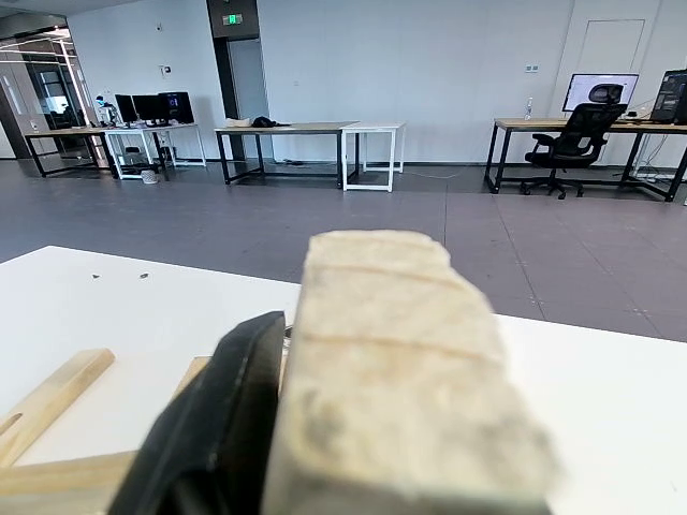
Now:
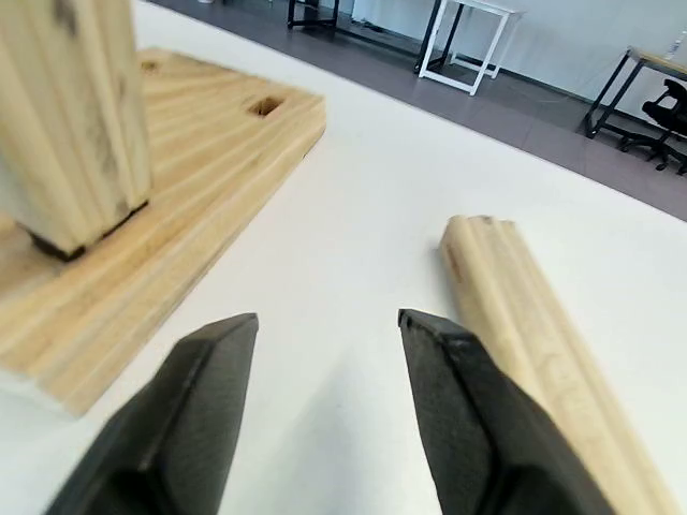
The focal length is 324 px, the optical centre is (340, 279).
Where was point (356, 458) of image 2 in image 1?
out of view
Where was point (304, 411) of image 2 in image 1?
out of view
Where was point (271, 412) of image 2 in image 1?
out of view
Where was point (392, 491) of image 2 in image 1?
out of view
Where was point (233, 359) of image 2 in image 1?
on the gripper
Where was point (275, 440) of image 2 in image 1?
out of view
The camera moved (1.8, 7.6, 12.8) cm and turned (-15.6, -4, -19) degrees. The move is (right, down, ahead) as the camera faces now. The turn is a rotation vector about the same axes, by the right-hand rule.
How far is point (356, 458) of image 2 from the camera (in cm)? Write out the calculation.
Same point in image 1: out of view, so can't triangulate
Depth by eye ≈ 10.7 cm
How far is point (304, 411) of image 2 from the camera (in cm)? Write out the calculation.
Same point in image 1: out of view, so can't triangulate
Depth by eye ≈ 11.5 cm
